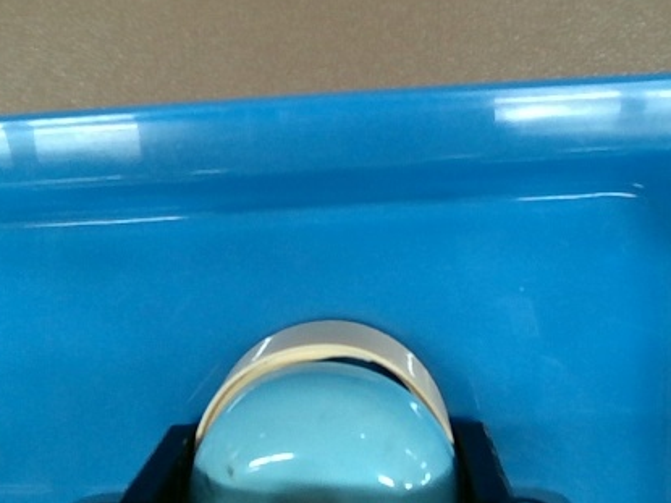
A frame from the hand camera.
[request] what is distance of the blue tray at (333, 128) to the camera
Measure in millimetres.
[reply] Maybe 113 millimetres.
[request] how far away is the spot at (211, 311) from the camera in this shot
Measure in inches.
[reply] That's 6.1 inches.
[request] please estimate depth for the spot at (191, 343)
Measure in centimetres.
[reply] About 15.6 centimetres from the camera.
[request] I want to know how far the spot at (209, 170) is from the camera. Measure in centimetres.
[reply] 11.8 centimetres, roughly.
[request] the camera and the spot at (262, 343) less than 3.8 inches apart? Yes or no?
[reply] No
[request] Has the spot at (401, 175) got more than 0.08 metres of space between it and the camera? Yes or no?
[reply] Yes
